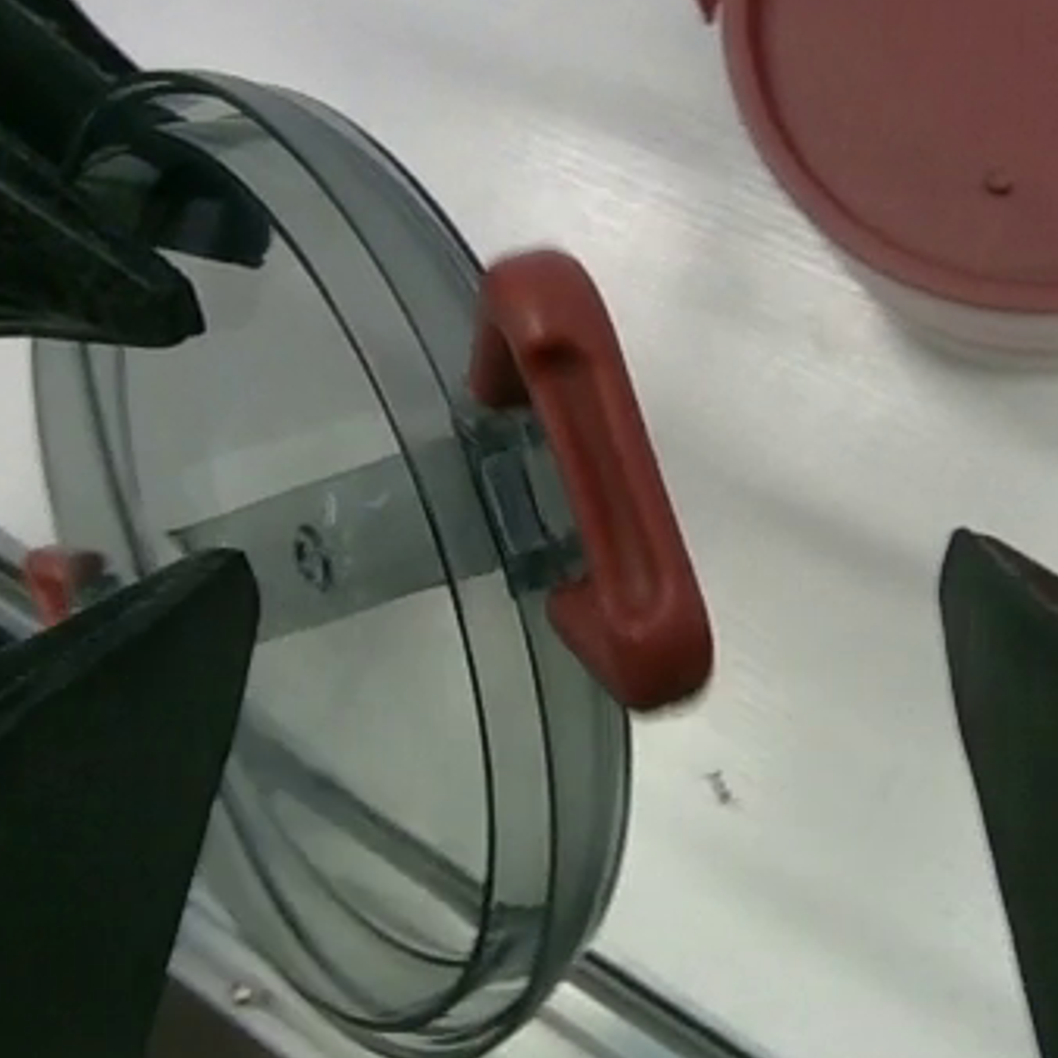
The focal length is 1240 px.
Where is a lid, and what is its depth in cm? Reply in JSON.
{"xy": [477, 586], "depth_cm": 13.5}
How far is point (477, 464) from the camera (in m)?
0.13
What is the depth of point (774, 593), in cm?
43.1
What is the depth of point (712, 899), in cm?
43.0
